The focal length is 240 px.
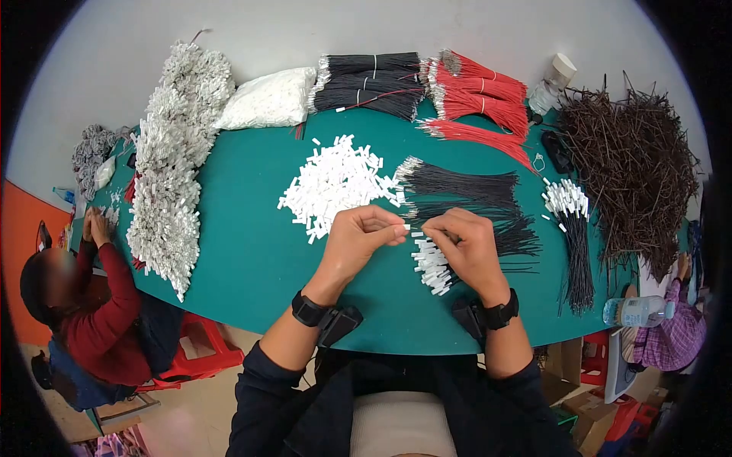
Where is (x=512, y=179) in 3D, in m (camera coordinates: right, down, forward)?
(0.294, -0.105, 0.379)

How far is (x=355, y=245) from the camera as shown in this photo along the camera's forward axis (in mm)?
288

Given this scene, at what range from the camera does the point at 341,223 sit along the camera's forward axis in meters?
0.298

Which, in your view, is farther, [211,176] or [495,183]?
[211,176]

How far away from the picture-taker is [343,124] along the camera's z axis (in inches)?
17.17

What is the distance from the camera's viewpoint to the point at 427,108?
1.396 ft

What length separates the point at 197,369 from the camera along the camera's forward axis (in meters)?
0.731

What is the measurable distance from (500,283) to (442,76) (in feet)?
1.360

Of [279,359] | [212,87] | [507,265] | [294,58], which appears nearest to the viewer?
[279,359]

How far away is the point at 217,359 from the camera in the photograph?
2.892 feet

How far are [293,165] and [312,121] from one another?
0.364 feet

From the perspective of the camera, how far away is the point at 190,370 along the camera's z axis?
68.4cm

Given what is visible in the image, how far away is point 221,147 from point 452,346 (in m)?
0.629

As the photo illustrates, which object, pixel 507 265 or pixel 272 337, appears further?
pixel 507 265

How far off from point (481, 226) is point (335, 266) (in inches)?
7.10

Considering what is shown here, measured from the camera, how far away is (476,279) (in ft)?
0.843

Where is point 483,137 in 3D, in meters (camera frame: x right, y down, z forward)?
(0.249, -0.193, 0.400)

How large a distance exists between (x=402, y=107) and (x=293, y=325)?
430mm

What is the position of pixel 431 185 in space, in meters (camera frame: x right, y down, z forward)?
(0.120, -0.081, 0.382)

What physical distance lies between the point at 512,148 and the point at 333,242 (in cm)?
40.9

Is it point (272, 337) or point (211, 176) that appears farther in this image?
point (211, 176)

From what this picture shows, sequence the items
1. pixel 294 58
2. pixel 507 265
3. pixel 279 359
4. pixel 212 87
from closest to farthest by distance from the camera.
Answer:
pixel 279 359
pixel 507 265
pixel 212 87
pixel 294 58

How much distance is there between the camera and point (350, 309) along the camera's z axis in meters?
0.298
